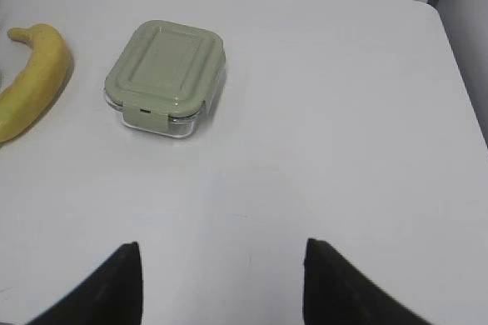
Measure the sideways offset of the lunch box @ column 166, row 75 from the jaws.
2.1 inches left
In the direction the gripper is pointing, how far off is the lunch box @ column 166, row 75?
Roughly 13.1 inches
